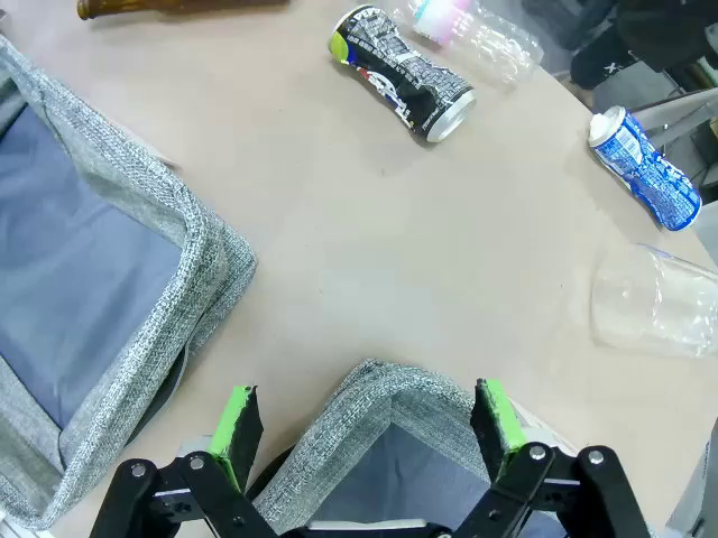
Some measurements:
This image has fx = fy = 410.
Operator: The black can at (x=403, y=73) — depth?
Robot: 257 millimeters
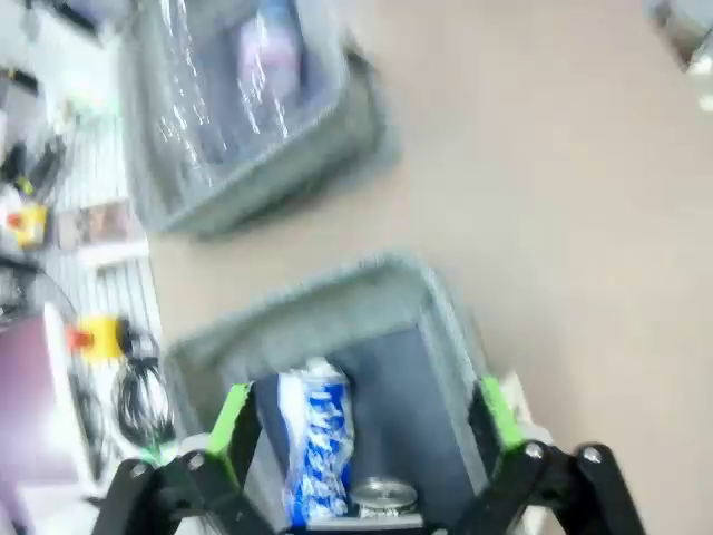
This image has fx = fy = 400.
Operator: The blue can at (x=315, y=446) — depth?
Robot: 305 millimeters
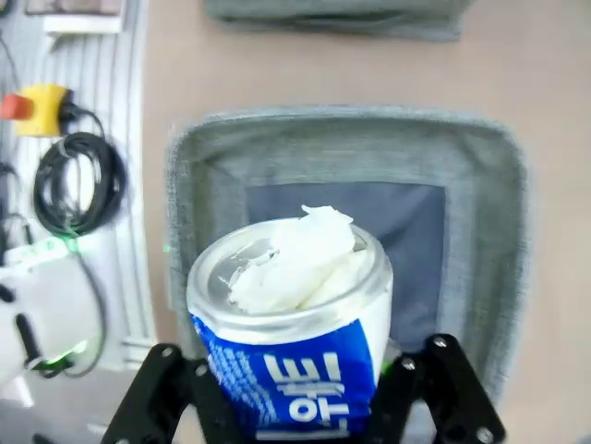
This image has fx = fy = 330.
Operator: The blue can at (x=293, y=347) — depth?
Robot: 81 millimeters
